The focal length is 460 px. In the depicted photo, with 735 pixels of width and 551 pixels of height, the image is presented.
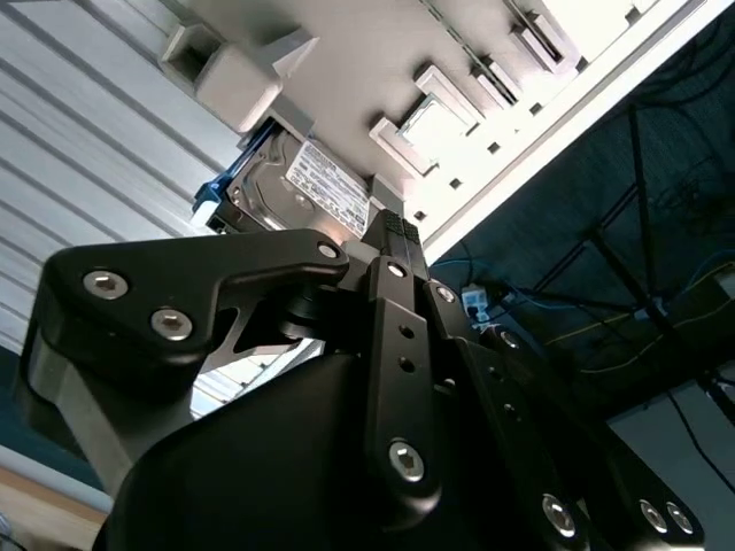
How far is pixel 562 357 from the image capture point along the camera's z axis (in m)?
1.507

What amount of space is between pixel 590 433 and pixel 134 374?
86mm

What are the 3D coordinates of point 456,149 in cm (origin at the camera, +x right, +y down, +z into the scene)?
(6.8, -9.3, 34.1)

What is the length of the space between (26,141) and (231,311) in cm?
37.8

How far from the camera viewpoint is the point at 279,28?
30.5cm

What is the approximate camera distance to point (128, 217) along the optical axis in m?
0.395

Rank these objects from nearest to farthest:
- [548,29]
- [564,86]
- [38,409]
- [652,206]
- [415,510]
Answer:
[415,510]
[38,409]
[548,29]
[564,86]
[652,206]

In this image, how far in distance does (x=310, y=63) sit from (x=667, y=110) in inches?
44.06

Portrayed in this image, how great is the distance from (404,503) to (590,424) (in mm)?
55

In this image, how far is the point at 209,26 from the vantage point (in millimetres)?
306

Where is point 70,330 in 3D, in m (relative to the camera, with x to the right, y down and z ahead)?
(-0.045, 0.009, 0.069)

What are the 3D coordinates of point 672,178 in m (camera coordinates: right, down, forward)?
(0.800, -0.247, 1.173)

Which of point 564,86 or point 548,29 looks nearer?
point 548,29

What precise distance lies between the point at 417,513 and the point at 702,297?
1625 mm

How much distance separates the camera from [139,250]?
0.274 ft

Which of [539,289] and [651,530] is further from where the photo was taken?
[539,289]

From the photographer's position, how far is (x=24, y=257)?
1.392ft

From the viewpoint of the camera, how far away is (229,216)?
0.718 ft

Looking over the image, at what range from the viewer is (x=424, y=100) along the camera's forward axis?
0.316 m

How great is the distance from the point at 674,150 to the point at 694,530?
1330 millimetres

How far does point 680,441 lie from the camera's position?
1.398m

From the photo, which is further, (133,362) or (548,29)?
(548,29)

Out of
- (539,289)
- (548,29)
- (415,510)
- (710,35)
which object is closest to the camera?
(415,510)
